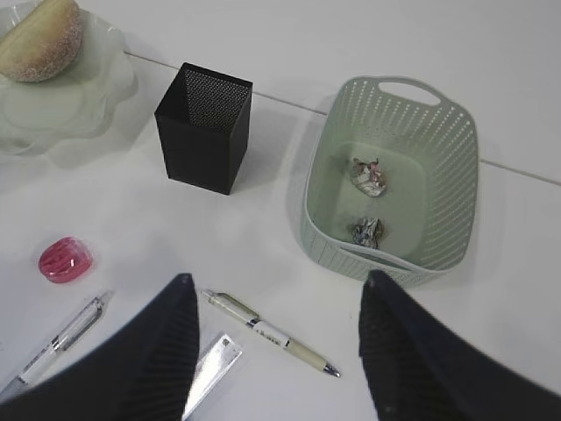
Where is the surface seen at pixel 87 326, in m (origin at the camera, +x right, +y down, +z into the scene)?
(-0.173, 0.119, 0.386)

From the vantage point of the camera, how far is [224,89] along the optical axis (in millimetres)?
437

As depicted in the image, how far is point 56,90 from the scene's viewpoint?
525mm

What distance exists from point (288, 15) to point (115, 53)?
0.268 m

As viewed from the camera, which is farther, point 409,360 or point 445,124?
point 445,124

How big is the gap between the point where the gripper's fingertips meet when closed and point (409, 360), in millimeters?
47

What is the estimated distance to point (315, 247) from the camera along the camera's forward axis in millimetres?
395

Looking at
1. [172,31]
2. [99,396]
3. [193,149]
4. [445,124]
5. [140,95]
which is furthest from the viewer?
[172,31]

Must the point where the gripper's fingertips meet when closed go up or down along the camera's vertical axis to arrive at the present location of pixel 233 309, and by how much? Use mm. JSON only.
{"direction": "down", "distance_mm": 83}

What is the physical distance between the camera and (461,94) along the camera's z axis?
0.598 metres

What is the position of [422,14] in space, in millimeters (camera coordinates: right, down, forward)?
(220, -281, 680)

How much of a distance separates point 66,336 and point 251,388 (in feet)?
0.547

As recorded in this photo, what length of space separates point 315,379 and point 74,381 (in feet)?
1.150

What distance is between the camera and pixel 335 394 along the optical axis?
1.251 ft

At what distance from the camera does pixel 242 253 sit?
17.38 inches

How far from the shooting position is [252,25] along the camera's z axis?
0.628 metres

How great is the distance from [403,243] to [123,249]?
29.1cm

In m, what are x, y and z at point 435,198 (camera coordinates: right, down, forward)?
(0.171, 0.006, 0.481)

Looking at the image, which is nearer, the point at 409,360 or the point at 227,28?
the point at 409,360

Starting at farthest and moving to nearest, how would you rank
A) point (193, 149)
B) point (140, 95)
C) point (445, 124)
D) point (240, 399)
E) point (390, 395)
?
point (140, 95) → point (445, 124) → point (193, 149) → point (240, 399) → point (390, 395)

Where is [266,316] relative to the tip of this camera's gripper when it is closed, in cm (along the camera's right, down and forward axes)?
(-1.3, 9.2, 29.0)

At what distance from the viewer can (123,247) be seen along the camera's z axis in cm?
43.2

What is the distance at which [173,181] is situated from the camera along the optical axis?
18.82 inches

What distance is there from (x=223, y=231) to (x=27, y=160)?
0.758 feet

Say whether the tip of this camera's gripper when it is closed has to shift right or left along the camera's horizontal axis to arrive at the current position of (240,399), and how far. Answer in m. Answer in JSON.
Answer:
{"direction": "left", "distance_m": 0.034}

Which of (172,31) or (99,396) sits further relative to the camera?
(172,31)

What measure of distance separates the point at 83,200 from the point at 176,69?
0.705 feet
